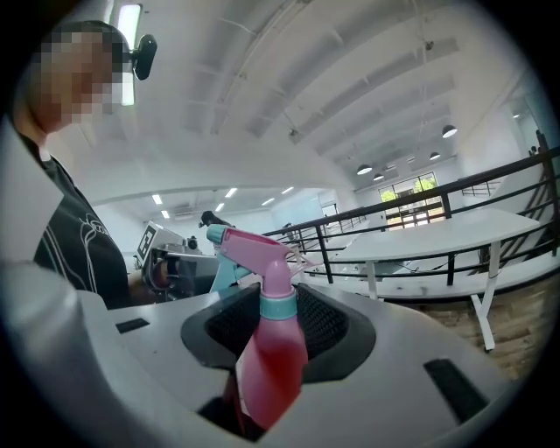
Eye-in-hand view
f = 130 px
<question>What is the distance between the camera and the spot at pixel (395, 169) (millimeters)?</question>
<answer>Roughly 5273mm.</answer>
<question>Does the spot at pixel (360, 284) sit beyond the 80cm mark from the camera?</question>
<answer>Yep.</answer>
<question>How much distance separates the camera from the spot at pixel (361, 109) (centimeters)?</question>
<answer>The spot at pixel (361, 109) sits about 300.6cm away.</answer>
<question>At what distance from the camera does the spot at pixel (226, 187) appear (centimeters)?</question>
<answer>Approximately 305.2cm.</answer>
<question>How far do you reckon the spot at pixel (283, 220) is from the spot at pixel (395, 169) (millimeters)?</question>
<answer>Roughly 6702mm in a straight line.</answer>
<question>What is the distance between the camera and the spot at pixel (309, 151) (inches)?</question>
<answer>Its depth is about 194.6in.</answer>
